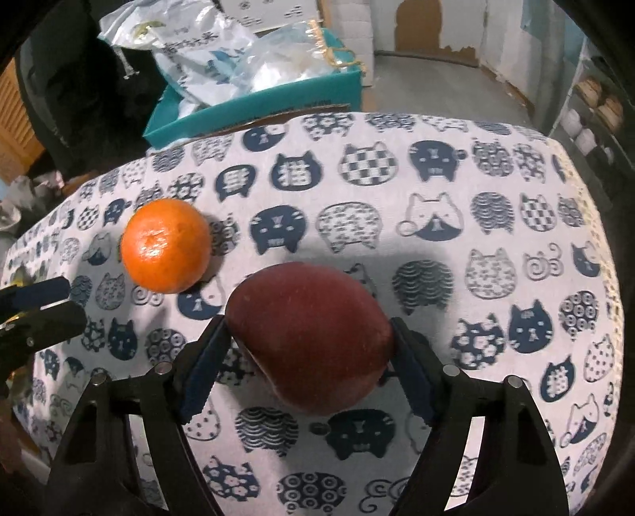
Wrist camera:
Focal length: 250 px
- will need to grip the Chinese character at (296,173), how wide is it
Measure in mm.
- The Chinese character at (296,173): about 23 millimeters.
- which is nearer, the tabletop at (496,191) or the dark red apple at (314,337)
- the dark red apple
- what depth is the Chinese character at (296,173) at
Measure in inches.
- Looks like 6.8 inches.
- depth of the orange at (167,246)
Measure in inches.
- Somewhere near 4.9 inches.
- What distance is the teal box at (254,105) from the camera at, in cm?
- It's about 29.1 centimeters away.
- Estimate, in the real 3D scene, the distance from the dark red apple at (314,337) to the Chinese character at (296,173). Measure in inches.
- Looks like 5.0 inches.
